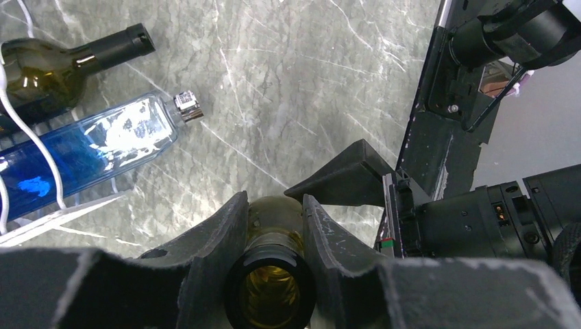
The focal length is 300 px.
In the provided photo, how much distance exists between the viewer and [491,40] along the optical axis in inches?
13.60

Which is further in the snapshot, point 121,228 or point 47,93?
point 121,228

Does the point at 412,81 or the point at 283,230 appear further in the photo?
the point at 412,81

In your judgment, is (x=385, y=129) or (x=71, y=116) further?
(x=385, y=129)

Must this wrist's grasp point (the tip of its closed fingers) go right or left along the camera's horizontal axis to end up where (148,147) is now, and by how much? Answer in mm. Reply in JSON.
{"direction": "left", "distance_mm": 132}

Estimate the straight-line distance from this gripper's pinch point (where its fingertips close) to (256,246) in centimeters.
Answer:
4.2

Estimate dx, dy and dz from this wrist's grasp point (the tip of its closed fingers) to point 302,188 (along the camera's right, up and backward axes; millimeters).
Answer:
(16, -1, -90)

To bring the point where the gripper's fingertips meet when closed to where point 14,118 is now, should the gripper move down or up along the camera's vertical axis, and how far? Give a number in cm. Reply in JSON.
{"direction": "up", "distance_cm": 5.4}

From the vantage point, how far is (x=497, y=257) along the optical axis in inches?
6.12

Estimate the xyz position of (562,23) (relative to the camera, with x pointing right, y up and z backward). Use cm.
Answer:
(25.2, 13.2, -27.1)

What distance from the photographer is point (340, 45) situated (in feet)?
1.27

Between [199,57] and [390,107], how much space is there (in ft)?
0.84

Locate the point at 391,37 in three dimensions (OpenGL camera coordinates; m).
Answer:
(0.138, 0.175, -0.398)

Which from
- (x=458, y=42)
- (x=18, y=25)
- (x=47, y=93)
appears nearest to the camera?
(x=47, y=93)

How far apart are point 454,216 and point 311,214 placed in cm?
10.8

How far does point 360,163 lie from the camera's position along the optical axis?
209 millimetres

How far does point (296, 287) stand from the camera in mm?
104

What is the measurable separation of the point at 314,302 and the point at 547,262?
0.13m

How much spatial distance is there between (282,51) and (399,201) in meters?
0.27

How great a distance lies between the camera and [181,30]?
352 millimetres

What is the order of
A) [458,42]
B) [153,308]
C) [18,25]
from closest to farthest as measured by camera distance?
[153,308] < [18,25] < [458,42]

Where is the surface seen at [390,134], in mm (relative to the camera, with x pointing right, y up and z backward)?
(138, 43, -402)

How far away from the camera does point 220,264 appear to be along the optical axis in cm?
7.7

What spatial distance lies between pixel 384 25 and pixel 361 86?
90 millimetres

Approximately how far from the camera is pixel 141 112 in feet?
0.92

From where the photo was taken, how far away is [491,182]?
16.78 inches

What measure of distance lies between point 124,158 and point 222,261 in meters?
0.25
